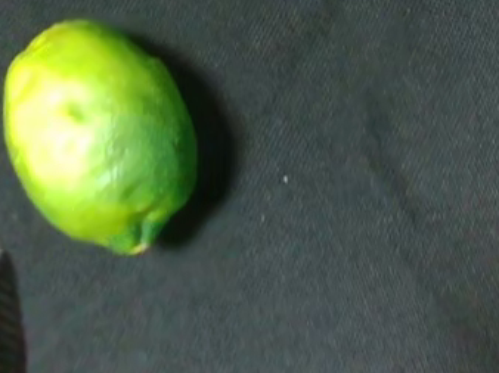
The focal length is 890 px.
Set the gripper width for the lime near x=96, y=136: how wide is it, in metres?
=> about 0.077 metres
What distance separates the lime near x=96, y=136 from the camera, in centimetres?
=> about 29.7 centimetres
